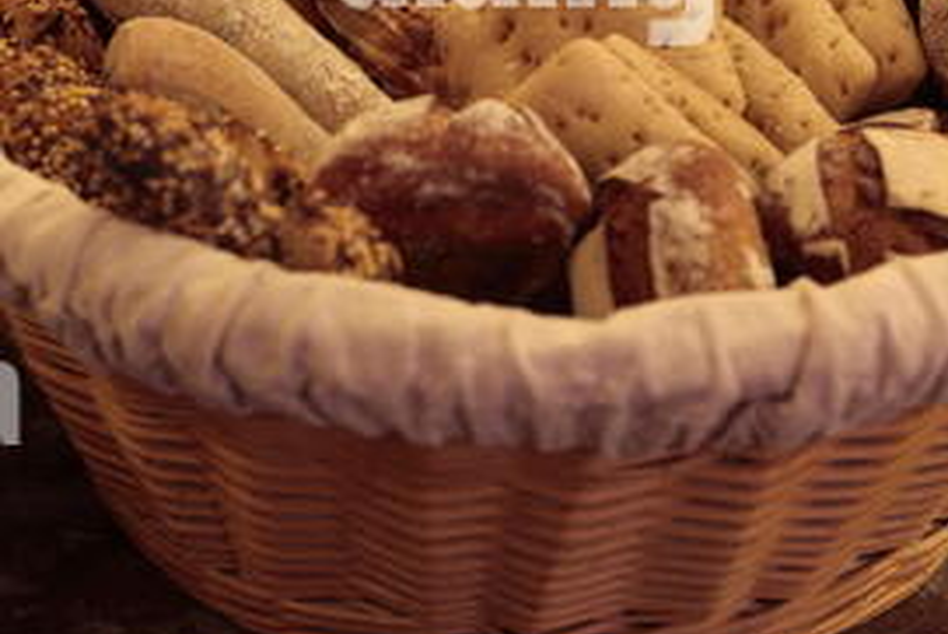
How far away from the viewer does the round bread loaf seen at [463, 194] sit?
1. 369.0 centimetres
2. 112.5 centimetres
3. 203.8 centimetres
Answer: 2
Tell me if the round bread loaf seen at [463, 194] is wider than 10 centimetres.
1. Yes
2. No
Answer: 2
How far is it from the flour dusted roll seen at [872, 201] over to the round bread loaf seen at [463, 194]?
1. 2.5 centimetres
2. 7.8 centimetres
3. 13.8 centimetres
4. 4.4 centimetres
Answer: 3
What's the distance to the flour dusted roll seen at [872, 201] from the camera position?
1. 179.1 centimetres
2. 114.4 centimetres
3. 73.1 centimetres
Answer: 2
